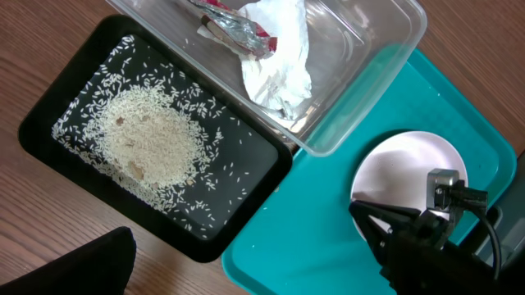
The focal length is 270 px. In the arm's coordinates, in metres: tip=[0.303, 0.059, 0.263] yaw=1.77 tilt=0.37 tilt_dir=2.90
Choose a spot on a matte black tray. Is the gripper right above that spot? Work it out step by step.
Matte black tray: at (261, 156)
Going straight down, the gripper lands at: (230, 148)
Offset right in the picture ≈ 0.041 m
Offset up in the picture ≈ -0.012 m
Picture right, in the arm's axes = (cos(yaw), sin(yaw)) = (cos(1.77), sin(1.77)) = (-0.198, 0.980)
Picture up, in the arm's axes = (-sin(yaw), cos(yaw)) = (-0.980, -0.198)
Move = offset right · picture right + offset up · picture up = 0.041 · (-0.198, 0.980) + (-0.012) · (-0.980, -0.198) = (0.004, 0.043) m
New position = tip + move = (0.303, 0.059) + (0.004, 0.043) = (0.307, 0.102) m
Distance to move = √(0.004² + 0.043²) = 0.043 m
Lined up (within 0.02 m)? 0.043 ≥ 0.02, so no
